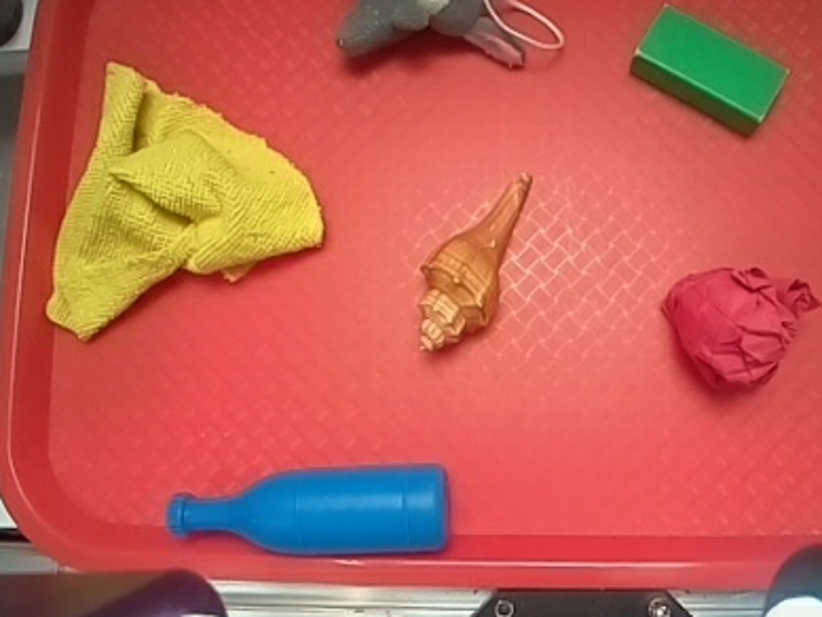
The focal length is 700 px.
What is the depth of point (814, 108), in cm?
31.6
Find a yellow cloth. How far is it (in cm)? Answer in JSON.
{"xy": [176, 201], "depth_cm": 30.0}
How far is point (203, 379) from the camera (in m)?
0.309
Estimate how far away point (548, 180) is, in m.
0.314
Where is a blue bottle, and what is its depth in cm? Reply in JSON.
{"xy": [322, 508], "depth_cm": 27.4}
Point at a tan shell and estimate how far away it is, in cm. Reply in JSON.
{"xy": [470, 265], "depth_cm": 29.4}
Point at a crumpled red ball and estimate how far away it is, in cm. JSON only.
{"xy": [740, 324], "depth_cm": 27.7}
